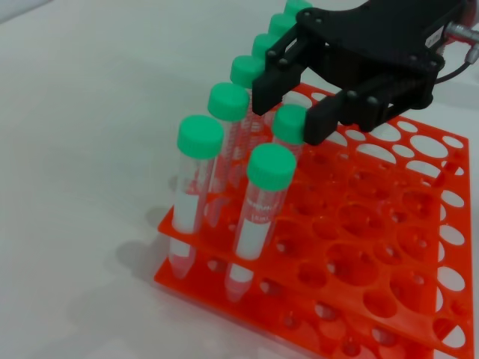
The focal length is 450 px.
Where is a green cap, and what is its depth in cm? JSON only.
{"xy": [272, 166], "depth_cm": 19.9}
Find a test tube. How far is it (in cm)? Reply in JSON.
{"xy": [200, 136], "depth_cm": 20.6}
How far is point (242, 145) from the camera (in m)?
0.274
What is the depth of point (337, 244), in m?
0.262
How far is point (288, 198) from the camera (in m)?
0.283
